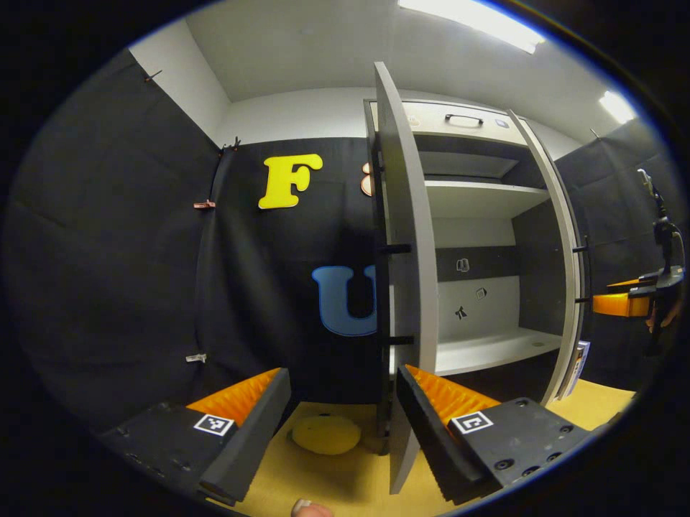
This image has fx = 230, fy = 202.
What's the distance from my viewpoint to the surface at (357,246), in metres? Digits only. 0.918
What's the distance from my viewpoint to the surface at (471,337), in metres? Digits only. 0.621
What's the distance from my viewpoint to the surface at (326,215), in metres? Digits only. 0.932
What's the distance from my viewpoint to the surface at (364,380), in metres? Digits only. 0.815
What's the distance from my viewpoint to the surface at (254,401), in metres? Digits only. 0.090
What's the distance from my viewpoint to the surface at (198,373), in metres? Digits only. 0.603
